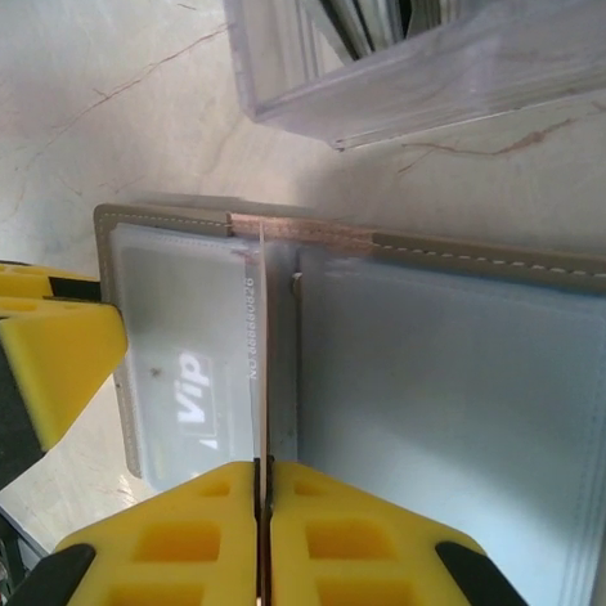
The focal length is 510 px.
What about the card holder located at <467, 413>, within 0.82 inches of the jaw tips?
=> no
